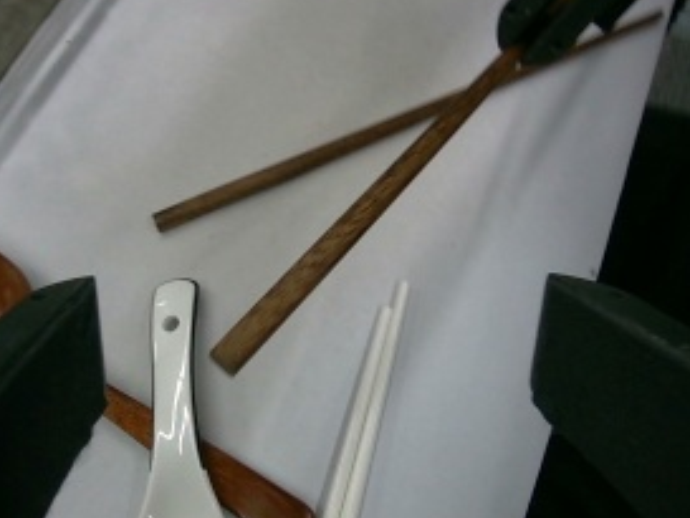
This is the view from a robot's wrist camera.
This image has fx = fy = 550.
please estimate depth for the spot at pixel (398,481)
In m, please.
0.191 metres
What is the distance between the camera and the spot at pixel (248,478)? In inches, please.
7.0 inches
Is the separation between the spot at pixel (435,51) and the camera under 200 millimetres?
no
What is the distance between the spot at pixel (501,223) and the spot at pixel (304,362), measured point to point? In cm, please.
9.8 centimetres
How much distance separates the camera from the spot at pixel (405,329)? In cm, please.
21.0 centimetres
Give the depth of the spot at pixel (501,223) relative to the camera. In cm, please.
23.0 centimetres
